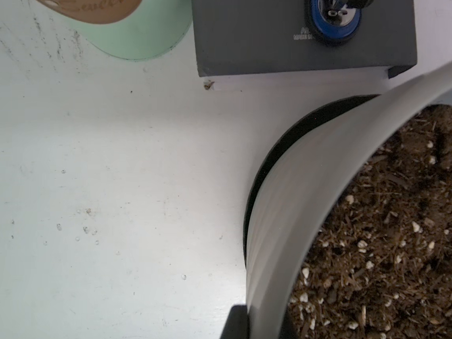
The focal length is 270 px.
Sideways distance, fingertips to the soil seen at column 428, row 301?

9.3 cm to the right, more or less.

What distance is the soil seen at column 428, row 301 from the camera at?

Estimated at 14.8 cm.

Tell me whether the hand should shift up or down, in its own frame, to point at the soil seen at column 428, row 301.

Move the gripper down.

